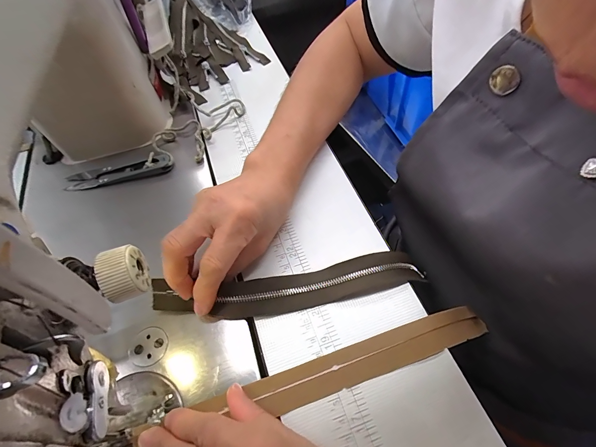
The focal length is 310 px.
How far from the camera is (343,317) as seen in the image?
0.227m

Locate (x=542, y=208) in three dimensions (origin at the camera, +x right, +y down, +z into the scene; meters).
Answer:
(0.129, -0.008, 0.164)

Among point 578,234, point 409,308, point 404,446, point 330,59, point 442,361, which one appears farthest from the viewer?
point 330,59

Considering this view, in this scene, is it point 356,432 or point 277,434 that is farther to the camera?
point 356,432

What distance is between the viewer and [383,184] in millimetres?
1243

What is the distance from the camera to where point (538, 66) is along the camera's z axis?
162 mm

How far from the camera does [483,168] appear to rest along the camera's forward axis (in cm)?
18.9

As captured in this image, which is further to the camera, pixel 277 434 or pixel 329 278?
pixel 329 278

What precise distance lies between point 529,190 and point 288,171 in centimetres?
16.5

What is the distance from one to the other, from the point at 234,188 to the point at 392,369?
0.535 feet

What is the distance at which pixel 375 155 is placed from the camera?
0.679 meters

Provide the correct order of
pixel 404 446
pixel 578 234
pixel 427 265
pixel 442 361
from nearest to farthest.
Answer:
pixel 578 234 → pixel 404 446 → pixel 442 361 → pixel 427 265

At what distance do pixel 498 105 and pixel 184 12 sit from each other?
436 millimetres

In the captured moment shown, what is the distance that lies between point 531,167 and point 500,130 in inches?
1.08

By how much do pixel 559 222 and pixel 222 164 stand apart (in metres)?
0.267

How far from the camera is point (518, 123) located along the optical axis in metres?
0.177

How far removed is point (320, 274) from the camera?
9.50 inches

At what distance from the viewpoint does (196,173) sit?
317 mm

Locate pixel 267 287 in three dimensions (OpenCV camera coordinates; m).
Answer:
(-0.023, 0.047, 0.229)

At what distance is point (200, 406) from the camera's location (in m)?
0.199

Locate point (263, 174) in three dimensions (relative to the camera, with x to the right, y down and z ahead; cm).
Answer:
(-2.8, -3.9, 25.1)

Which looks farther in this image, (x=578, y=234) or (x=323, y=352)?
(x=323, y=352)

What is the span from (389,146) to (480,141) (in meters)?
0.509
